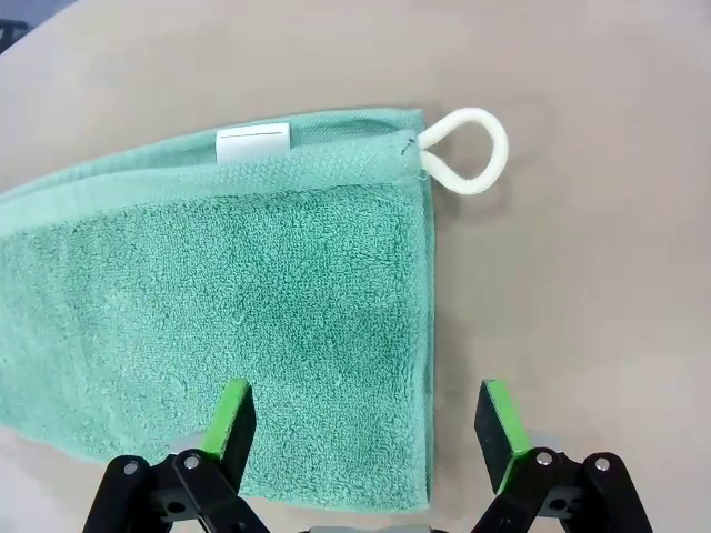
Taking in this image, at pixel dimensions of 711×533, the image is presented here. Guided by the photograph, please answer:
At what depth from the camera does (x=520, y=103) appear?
0.135m

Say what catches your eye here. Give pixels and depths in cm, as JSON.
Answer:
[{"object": "white label", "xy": [252, 142], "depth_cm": 15.2}]

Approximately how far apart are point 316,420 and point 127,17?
22.1 cm

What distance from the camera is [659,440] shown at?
14.8cm

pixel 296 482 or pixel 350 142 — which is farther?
pixel 296 482

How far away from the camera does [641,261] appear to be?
137 millimetres

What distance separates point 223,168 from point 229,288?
49 millimetres

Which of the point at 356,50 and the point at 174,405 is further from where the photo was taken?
the point at 174,405

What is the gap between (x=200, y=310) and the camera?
16.6cm

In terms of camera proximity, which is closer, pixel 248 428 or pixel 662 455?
pixel 248 428

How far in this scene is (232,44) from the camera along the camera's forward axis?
0.487 ft

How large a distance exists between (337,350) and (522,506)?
9.8 cm

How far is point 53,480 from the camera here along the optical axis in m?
0.232

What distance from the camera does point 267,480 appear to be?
0.564ft

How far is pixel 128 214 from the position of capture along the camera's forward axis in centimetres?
16.5

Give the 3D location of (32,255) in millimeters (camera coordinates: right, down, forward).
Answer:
(-195, -12, 186)

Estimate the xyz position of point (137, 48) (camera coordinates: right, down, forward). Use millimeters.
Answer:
(-109, -112, 156)

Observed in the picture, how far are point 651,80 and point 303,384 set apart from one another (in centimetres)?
19.7
